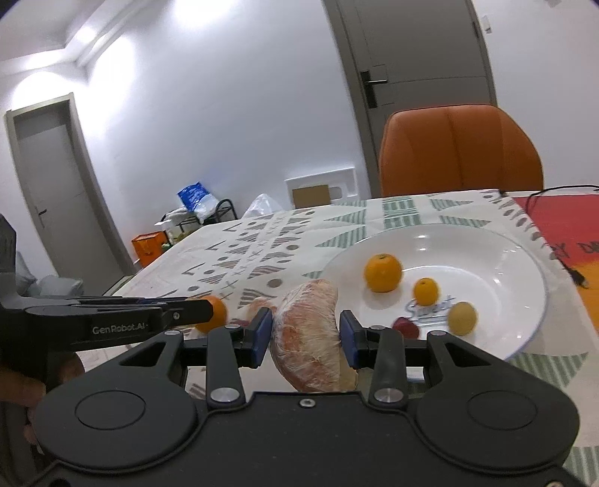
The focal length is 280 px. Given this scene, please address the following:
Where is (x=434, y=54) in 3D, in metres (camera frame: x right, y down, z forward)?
(0.725, -1.099, 1.191)

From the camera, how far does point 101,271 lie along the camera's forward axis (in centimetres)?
223.3

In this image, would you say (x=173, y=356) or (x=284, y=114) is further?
(x=284, y=114)

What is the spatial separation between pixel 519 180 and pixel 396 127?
1.213 feet

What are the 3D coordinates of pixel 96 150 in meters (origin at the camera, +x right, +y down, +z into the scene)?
(-2.064, -0.950, 2.043)

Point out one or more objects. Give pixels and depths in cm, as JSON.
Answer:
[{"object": "smaller orange fruit", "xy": [426, 291], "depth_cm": 22.7}, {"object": "white plate", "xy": [524, 262], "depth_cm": 19.5}, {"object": "yellowish fruit", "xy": [462, 317], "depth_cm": 18.4}, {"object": "wrapped pomelo wedge", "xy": [309, 333], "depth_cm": 11.5}]

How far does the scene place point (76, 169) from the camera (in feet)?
6.39

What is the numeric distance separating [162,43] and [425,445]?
2.45 m

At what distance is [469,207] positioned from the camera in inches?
15.06

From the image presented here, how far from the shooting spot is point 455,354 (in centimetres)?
7.5

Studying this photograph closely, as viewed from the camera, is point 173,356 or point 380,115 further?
point 380,115

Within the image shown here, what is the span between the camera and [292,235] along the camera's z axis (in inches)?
18.05

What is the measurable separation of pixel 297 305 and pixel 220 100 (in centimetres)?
193.2

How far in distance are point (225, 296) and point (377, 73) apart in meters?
1.55

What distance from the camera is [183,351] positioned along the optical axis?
8.1cm

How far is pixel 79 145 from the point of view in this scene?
1.85m

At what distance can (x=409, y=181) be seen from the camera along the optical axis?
64.9cm

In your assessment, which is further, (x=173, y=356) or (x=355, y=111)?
(x=355, y=111)
